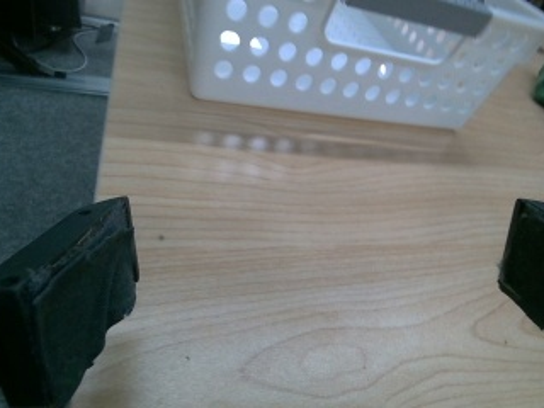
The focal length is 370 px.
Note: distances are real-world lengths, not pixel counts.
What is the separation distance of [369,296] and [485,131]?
20.6cm

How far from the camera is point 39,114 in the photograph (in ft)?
3.415

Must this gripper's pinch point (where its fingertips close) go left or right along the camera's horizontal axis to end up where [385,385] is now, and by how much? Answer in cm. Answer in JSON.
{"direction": "right", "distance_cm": 2.6}

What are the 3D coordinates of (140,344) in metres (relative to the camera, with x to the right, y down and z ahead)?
(-0.039, 0.042, 0.111)

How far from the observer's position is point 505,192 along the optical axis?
0.745ft

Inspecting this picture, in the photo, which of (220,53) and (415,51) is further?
(415,51)

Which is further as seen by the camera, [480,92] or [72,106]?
[72,106]

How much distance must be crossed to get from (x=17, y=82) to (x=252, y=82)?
3.963ft

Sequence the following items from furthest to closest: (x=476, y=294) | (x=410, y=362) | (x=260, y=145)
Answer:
(x=260, y=145) > (x=476, y=294) > (x=410, y=362)

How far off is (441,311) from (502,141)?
18.9cm

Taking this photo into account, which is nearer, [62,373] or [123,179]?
[62,373]

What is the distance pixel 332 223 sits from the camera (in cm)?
16.7

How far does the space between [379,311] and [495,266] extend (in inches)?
3.04

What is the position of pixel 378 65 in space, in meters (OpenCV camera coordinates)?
(0.059, -0.077, 0.203)

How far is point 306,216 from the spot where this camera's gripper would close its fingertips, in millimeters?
52

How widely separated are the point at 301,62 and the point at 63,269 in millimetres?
163

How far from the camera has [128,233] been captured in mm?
82

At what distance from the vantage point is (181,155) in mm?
169

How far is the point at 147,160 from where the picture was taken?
0.161 meters

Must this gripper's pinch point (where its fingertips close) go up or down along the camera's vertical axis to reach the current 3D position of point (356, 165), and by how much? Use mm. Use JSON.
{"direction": "up", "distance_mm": 29}

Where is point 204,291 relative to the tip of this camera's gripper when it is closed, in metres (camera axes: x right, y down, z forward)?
(-0.035, 0.023, 0.015)

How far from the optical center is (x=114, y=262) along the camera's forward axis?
0.078 meters

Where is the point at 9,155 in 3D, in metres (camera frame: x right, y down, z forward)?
(-0.652, -0.120, 0.925)

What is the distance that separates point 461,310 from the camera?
6.05 inches

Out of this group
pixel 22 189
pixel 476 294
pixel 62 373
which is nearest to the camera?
pixel 62 373

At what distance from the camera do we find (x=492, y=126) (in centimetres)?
29.0

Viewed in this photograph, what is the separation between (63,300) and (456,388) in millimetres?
131
